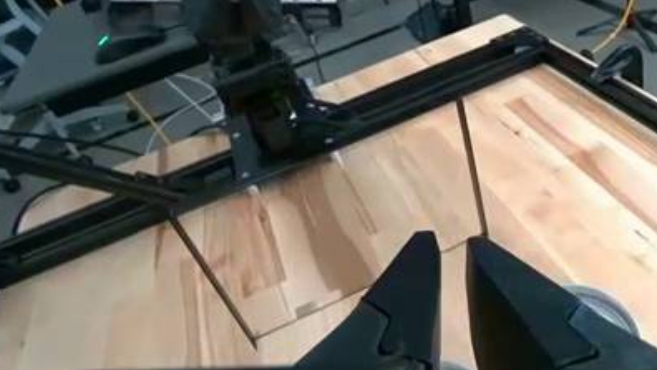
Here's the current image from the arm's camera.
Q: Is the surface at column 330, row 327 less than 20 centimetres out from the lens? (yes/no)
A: no
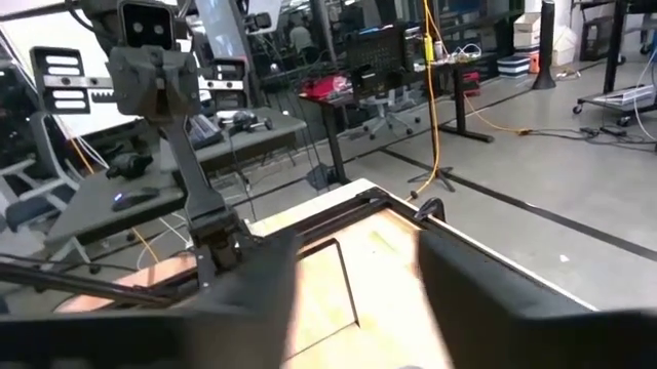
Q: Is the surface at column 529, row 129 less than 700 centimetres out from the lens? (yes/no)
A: yes
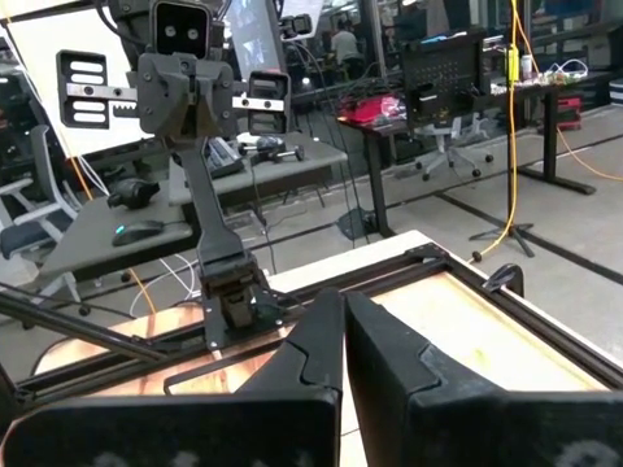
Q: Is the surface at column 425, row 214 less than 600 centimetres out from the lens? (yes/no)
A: yes
